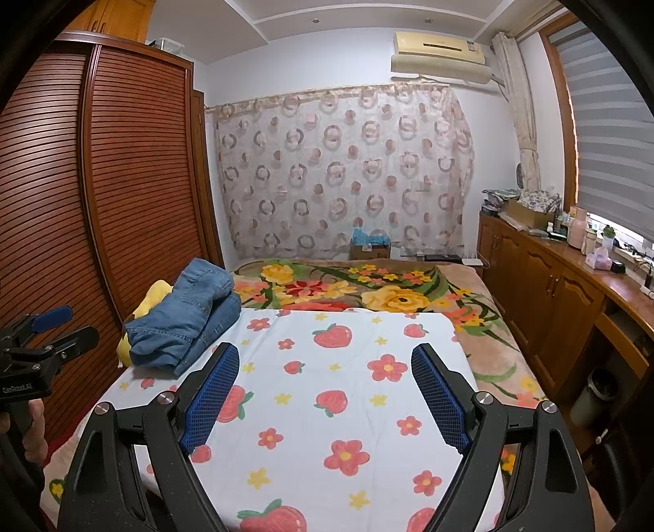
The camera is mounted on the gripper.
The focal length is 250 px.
Find the depth of pixel (339, 330). Reply in plain English.
That's 0.48 metres.
slatted wardrobe visible? Yes or no?
yes
